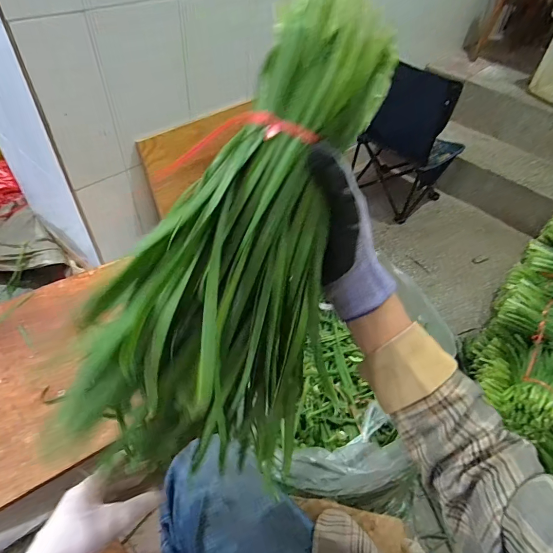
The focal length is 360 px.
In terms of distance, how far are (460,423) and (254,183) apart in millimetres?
258

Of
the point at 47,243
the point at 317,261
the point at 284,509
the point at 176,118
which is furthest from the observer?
the point at 47,243

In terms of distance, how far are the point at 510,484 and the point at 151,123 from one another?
0.921 m

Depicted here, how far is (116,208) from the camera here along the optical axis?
888mm

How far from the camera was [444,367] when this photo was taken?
0.308m

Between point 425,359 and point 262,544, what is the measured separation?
323 mm

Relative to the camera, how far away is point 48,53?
0.643 metres

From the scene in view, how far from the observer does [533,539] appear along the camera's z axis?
0.222 meters

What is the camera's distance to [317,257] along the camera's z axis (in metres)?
0.299

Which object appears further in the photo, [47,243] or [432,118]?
[432,118]

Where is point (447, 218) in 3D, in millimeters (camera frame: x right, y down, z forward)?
(710, -237, 1525)

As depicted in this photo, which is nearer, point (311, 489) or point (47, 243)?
point (311, 489)

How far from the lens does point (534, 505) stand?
23.9 centimetres

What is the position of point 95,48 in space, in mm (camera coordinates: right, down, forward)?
(-333, -417, 690)

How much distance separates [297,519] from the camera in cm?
46.6

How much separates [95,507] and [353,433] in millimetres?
457

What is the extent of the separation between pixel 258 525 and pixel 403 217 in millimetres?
1311

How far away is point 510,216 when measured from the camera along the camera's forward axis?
5.031 ft

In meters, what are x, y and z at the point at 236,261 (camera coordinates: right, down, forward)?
(-0.031, -0.011, 0.279)

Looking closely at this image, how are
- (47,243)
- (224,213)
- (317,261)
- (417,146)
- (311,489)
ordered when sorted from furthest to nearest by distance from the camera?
(417,146) → (47,243) → (311,489) → (317,261) → (224,213)

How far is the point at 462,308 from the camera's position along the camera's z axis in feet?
4.039

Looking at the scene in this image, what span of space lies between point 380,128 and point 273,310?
1408 millimetres
